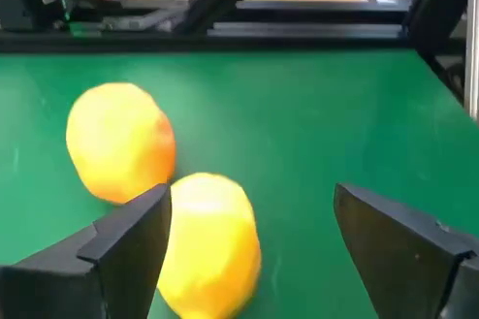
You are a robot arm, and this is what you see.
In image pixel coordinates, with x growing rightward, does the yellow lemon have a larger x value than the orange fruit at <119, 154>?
yes
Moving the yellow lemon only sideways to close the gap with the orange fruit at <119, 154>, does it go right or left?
left
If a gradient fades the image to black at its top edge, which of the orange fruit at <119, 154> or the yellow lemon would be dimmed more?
the orange fruit
